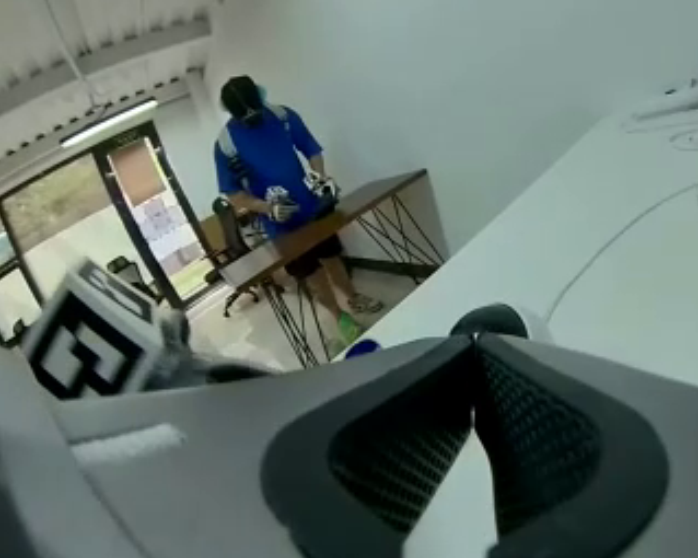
In camera coordinates, the point at (517, 103) has a depth of 0.9 meters.
The point at (373, 335) lies at roughly 0.5 meters from the camera.
The real-world distance between the point at (373, 335) and the point at (213, 121) is approximately 4.9 meters.
From where the picture was taken, the point at (213, 121) is about 4.4 meters away.
The point at (392, 167) appears at a camera distance of 1.7 meters.
